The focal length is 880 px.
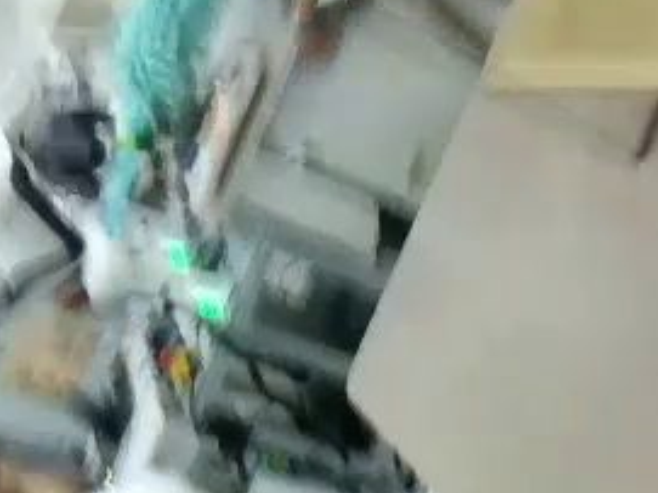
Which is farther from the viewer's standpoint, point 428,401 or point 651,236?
point 428,401

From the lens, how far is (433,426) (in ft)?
2.93

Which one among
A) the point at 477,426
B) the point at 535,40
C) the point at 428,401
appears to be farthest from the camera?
the point at 428,401

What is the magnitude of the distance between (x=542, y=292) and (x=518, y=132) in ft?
0.77

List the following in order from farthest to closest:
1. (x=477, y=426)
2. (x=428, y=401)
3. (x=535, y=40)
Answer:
(x=428, y=401) > (x=477, y=426) > (x=535, y=40)

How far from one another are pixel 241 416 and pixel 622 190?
1.78m

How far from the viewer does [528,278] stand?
2.757ft

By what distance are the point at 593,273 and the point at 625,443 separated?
0.573 feet

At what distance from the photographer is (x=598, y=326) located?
716mm

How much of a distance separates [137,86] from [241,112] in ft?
4.89

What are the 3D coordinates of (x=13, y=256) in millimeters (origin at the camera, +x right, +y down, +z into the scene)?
(-358, 4, 954)

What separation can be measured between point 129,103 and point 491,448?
1.495ft

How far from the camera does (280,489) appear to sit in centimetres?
239.4

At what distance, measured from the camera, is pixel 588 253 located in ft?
2.51

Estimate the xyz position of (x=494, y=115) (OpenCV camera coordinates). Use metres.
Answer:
(0.197, -0.161, 1.040)

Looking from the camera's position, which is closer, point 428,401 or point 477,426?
point 477,426

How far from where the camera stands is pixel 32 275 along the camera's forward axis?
38.31 inches

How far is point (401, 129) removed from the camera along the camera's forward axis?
148.86 inches

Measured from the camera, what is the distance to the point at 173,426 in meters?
2.33

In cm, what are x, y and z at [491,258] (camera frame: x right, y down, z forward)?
(17.1, 1.1, 91.7)

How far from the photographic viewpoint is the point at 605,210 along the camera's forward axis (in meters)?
0.77

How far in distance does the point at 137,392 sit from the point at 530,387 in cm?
202.1
